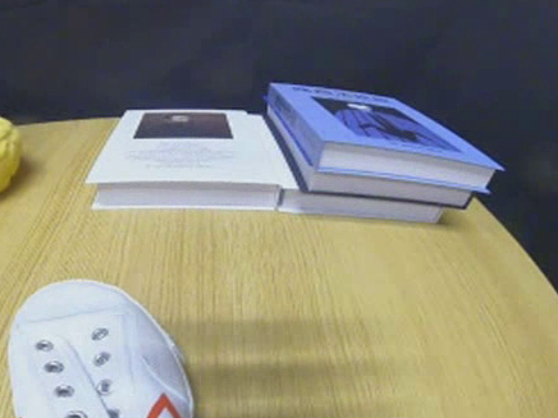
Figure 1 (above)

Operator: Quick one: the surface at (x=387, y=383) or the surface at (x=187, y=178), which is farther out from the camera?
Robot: surface at (x=187, y=178)
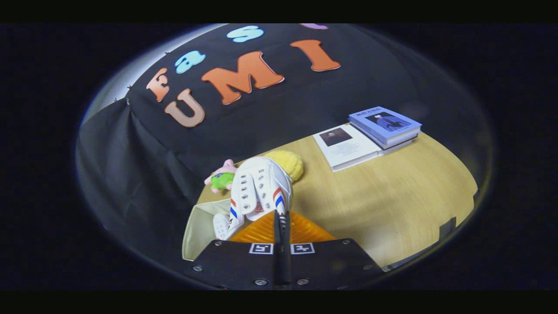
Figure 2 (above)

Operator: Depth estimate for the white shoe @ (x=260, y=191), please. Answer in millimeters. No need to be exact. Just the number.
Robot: 157
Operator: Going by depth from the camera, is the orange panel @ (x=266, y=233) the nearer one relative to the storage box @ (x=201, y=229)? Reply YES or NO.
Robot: YES
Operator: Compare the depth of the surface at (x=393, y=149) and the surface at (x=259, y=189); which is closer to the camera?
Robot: surface at (x=259, y=189)
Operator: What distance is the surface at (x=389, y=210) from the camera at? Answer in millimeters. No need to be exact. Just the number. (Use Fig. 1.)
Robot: 382
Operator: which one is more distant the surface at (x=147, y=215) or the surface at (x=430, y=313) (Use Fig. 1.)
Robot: surface at (x=147, y=215)
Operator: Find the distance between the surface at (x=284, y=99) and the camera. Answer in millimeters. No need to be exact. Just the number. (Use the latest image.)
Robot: 672
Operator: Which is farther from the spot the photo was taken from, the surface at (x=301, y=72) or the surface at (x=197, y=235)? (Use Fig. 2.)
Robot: surface at (x=301, y=72)
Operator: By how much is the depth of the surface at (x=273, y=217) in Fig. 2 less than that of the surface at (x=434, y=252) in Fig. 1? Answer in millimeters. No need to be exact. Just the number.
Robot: 244
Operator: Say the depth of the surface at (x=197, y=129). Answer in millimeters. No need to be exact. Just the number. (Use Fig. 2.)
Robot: 761
